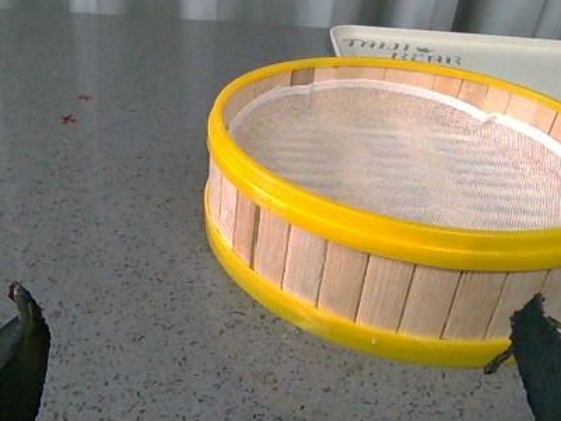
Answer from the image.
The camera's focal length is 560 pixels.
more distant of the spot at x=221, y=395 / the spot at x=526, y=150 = the spot at x=526, y=150
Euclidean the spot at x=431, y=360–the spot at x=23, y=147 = 11.9 in
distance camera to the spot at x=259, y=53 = 25.2 in
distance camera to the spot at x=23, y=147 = 15.0 in
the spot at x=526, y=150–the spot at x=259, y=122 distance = 6.6 in
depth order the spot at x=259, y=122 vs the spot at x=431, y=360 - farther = the spot at x=259, y=122
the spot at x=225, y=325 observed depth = 10.0 in
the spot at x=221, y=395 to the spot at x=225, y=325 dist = 1.6 in
